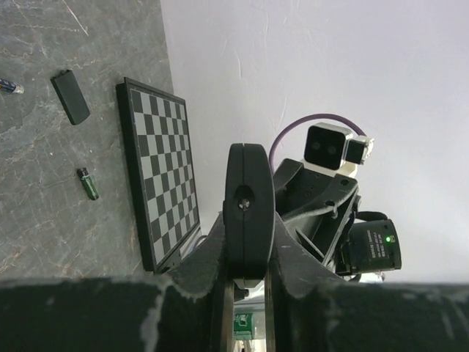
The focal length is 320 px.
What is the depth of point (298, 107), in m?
0.80
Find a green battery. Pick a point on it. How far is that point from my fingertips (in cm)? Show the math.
Where the fingertips would meet: at (250, 216), depth ≈ 14.9 cm
Green battery: at (83, 175), depth ≈ 37.4 cm
Forward = object depth - fingertip depth = 37.4 - 14.9 = 22.5 cm
Right of the fingertips ≈ -20.0 cm
Down from the fingertips ≈ -2.0 cm
Distance = √(forward² + right² + down²) = √(22.5² + (-20.0)² + (-2.0)²) = 30.2 cm
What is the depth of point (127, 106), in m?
0.48
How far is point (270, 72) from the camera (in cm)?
78.4
